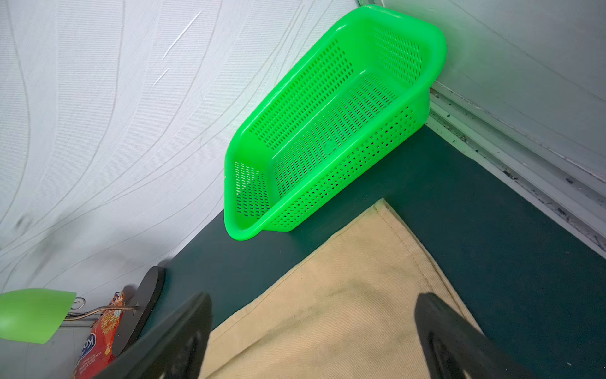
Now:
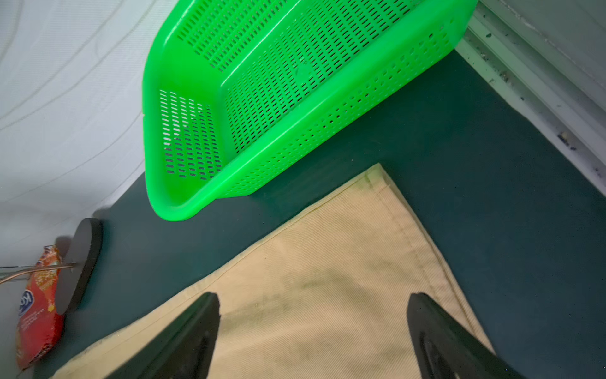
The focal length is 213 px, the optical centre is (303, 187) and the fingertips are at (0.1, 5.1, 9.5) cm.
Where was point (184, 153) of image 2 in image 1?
[247, 201]
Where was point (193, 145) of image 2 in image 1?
[252, 196]
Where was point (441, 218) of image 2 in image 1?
[429, 230]
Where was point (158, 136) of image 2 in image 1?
[233, 189]
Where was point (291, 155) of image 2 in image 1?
[322, 196]
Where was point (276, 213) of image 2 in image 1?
[309, 243]
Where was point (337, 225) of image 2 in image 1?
[356, 245]
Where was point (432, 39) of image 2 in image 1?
[408, 115]
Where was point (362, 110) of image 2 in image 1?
[370, 162]
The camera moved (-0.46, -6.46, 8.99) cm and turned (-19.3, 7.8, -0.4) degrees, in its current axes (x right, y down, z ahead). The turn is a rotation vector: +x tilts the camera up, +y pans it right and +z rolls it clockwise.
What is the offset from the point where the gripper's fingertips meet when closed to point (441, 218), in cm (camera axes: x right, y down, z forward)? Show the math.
Match in image 1: (429, 230)
Lens distortion: small
Corrected for the turn = (429, 230) rotated by (19.3, -7.8, 0.4) degrees = (391, 158)
Disparity in y = 158 − 218 = -60 px
Pixels from centre = 158 − 187 = -29 px
Depth = (focal length × move down − pixels from centre × move ahead) / disparity = (213 × (-6.46) − (-29) × 8.99) / (-60) = (-1375.98 − (-260.71)) / (-60) = -1115.27 / (-60) = 18.6 cm
Right of the camera ≈ 12.1 cm
Down from the camera ≈ 2.5 cm
Offset = (right, down, depth) − fingertips = (12.1, 2.5, 18.6) − (0.1, 5.1, 9.5) = (12.0, -2.6, 9.1) cm
Between the fingers? no
